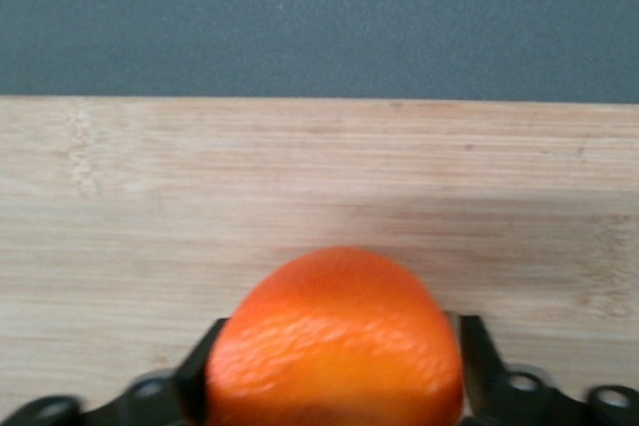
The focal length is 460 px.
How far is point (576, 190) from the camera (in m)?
0.147
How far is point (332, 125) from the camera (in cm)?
15.1
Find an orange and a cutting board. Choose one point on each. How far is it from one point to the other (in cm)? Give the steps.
Orange: pixel (333, 363), depth ≈ 10.9 cm
Cutting board: pixel (590, 227), depth ≈ 14.9 cm
Offset in the image plane ≈ 8.5 cm
Depth offset = 14.9 − 10.9 = 4.0 cm
Distance = √(offset in the image plane² + depth offset²) = √(8.5² + 4.0²) = 9.4 cm
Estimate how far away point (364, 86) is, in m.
0.160
